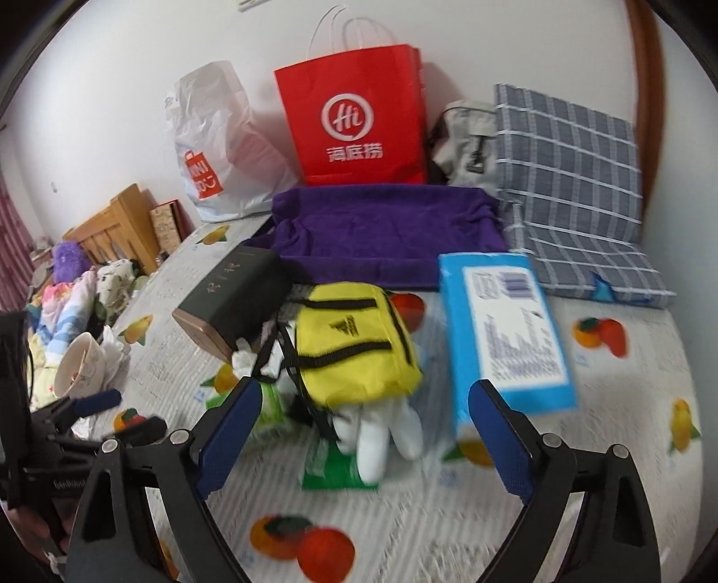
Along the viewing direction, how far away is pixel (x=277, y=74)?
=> 32.9 centimetres.
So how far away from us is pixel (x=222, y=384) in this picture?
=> 25.2 centimetres.
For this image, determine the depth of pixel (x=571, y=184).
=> 28.7 centimetres.
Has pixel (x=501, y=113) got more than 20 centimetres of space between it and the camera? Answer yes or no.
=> Yes.
